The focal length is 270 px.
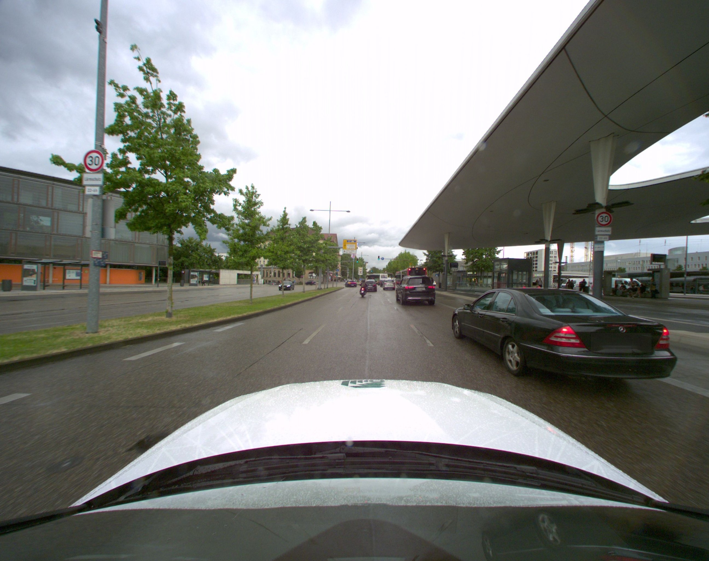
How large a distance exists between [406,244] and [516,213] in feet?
78.2

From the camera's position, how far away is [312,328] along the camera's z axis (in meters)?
8.43

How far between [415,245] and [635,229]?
26.0 m

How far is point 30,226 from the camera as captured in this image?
32.9 m

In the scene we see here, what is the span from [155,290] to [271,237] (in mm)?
25002

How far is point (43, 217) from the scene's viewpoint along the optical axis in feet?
110

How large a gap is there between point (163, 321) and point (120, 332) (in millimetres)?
1778

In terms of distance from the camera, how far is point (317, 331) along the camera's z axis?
7920mm

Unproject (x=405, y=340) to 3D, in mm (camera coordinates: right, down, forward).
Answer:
(1158, 1532, 6720)

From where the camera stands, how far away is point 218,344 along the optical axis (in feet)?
21.0

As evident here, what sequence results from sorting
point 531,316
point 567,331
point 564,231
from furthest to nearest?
point 564,231
point 531,316
point 567,331

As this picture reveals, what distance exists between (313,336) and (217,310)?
7608 mm

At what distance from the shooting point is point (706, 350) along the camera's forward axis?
5.64 m

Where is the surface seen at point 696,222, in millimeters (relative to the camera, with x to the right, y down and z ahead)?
(31839, -5306, 25083)

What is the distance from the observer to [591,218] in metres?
23.3

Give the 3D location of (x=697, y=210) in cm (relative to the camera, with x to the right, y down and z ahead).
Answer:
(2511, -503, 1974)

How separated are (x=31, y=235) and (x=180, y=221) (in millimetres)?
41698

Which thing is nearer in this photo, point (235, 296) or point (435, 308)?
point (435, 308)

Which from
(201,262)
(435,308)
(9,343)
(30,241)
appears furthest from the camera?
(201,262)

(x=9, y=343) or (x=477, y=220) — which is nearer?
(x=9, y=343)

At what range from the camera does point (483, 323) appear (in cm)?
538

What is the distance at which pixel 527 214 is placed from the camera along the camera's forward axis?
22.8m

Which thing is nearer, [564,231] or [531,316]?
[531,316]
